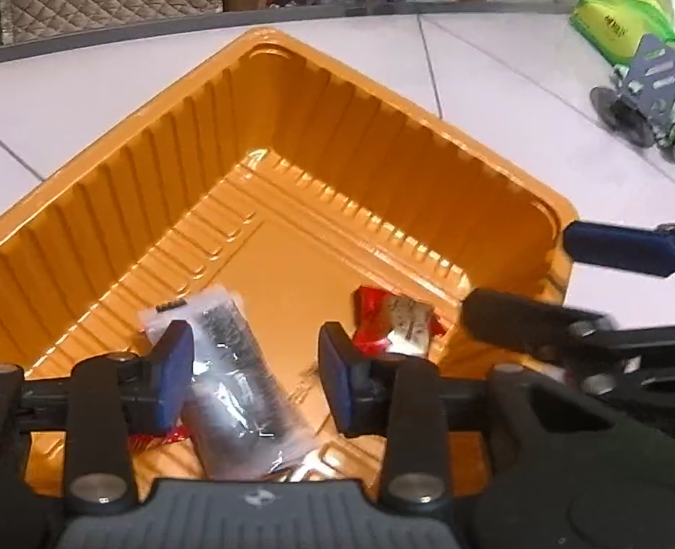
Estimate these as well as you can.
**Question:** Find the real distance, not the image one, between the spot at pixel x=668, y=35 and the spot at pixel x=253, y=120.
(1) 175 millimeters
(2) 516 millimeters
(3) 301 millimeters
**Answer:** (2) 516 millimeters

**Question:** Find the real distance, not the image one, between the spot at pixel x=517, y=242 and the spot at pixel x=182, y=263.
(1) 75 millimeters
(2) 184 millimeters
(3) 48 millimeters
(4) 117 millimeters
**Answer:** (2) 184 millimeters

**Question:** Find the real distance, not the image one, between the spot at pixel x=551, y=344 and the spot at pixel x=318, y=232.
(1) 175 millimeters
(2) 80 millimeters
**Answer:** (1) 175 millimeters

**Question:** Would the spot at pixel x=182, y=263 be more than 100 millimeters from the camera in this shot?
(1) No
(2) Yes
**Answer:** (2) Yes

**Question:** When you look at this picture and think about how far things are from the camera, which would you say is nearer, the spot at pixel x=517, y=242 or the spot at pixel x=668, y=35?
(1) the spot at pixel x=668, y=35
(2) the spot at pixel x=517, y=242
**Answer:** (2) the spot at pixel x=517, y=242

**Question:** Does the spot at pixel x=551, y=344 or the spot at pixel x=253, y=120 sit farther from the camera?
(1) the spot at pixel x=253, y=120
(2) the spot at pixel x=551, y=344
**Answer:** (1) the spot at pixel x=253, y=120

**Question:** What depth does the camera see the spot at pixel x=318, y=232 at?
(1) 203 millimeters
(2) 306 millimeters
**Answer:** (2) 306 millimeters

